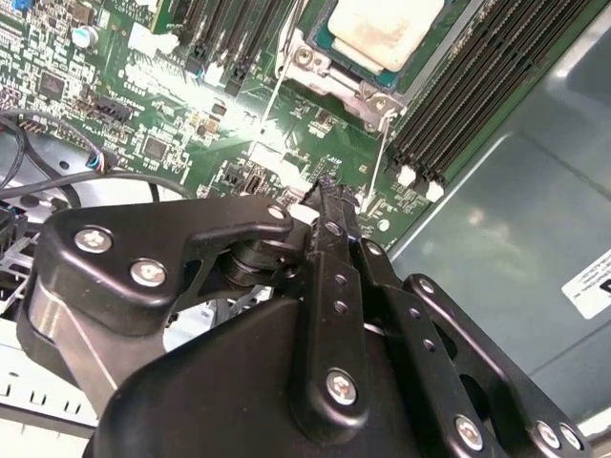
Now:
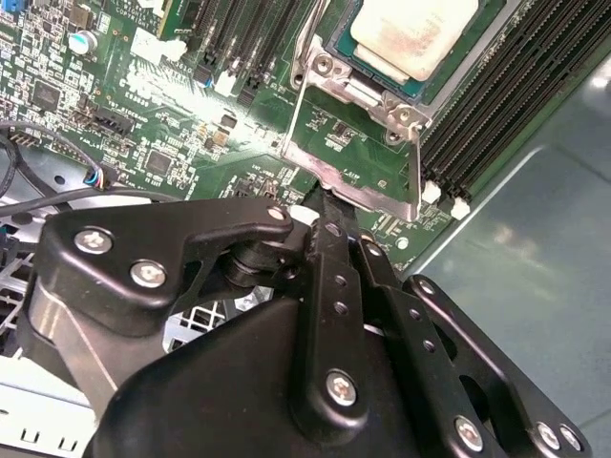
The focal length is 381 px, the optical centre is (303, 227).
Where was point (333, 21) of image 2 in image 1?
[313, 16]
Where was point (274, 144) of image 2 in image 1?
[262, 131]
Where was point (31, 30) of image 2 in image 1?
[38, 25]
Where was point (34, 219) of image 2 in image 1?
[41, 203]
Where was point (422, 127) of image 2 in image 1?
[397, 115]
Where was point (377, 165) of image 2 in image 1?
[357, 151]
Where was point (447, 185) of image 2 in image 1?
[421, 169]
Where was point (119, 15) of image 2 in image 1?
[118, 12]
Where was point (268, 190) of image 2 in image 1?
[256, 173]
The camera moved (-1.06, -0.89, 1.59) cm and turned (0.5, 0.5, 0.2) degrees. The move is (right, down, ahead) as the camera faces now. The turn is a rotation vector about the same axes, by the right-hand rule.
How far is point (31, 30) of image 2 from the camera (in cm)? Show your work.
Same point in image 1: (38, 25)
Lens distortion: small
With the camera's turn undone = (38, 25) rotated by (-0.5, -0.5, -0.2) degrees = (34, 29)
Shift in x = 34 - 31 = 3 px, too small to triangulate
Depth ≈ 16.4 cm
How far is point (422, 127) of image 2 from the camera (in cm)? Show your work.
Same point in image 1: (397, 115)
Lens distortion: small
With the camera's turn undone = (397, 115) rotated by (-0.5, -0.5, -0.2) degrees = (393, 119)
Shift in x = 393 - 422 = -29 px
Pixels from centre = 393 - 303 = 90 px
Depth = (focal length * move right - pixels from centre * move ahead) / shift = (381 * (-1.06) - 90 * 1.59) / (-29) = (-403.86 - 143.1) / (-29) = -546.96 / (-29) = 18.9 cm
